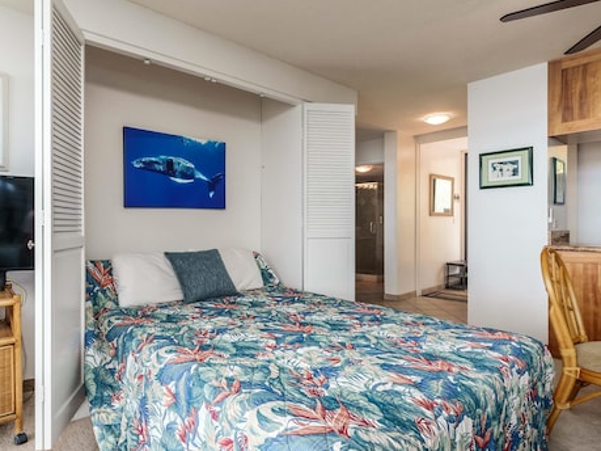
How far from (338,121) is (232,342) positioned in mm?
2511

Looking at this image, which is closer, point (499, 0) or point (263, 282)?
point (499, 0)

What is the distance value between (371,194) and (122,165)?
4.70 metres

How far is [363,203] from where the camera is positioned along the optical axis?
689cm

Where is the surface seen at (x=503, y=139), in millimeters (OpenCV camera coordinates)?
(1882, -808, 3820)

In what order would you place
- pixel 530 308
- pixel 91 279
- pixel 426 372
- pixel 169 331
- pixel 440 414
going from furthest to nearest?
pixel 530 308 → pixel 91 279 → pixel 169 331 → pixel 426 372 → pixel 440 414

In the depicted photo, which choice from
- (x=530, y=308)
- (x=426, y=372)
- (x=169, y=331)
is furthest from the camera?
(x=530, y=308)

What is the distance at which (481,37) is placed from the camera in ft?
10.0

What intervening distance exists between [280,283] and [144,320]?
150 centimetres

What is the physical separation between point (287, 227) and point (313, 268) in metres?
0.44

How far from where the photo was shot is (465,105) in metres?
4.70

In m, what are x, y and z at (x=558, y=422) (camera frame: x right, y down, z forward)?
(1.46, 1.13, 2.37)

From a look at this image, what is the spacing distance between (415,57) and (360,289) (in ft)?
13.0

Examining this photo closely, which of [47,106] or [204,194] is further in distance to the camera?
[204,194]

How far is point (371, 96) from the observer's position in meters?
4.34

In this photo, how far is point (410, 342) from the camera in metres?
1.74

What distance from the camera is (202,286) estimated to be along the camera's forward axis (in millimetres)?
2637

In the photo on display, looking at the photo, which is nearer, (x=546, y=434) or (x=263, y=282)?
(x=546, y=434)

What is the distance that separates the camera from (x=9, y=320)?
1921mm

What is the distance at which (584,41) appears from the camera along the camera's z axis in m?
2.40

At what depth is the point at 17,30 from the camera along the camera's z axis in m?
2.31

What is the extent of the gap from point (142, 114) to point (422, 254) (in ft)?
15.7

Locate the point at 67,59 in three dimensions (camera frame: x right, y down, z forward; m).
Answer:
(-1.22, -0.86, 1.84)
